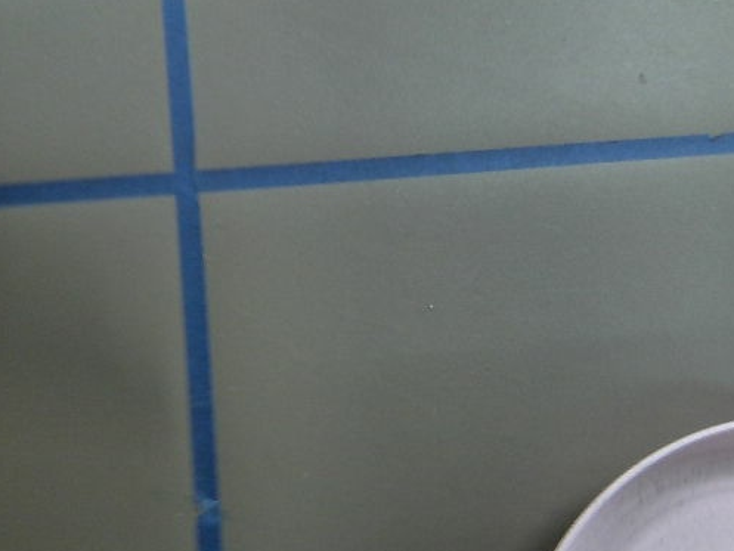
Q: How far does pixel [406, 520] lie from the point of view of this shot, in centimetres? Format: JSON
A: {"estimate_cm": 28.0}
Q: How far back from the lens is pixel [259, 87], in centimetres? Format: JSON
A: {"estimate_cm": 29.9}
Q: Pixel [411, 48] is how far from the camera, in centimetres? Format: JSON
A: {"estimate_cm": 30.7}
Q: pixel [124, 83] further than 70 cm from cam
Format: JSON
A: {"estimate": false}
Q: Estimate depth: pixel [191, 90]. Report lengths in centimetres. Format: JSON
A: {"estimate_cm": 29.7}
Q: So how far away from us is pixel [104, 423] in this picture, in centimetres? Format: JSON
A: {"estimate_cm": 27.5}
